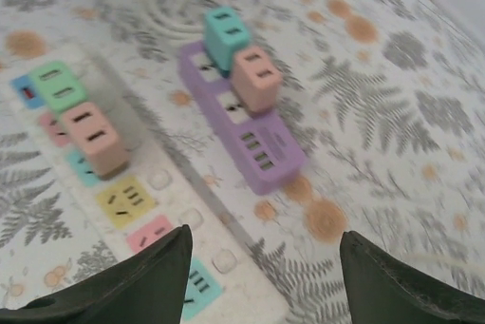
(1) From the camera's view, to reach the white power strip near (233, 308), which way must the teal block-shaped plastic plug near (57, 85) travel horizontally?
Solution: right
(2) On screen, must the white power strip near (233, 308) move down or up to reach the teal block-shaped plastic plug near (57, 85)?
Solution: up
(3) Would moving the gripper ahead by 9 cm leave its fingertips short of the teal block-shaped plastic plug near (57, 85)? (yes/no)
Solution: Yes.
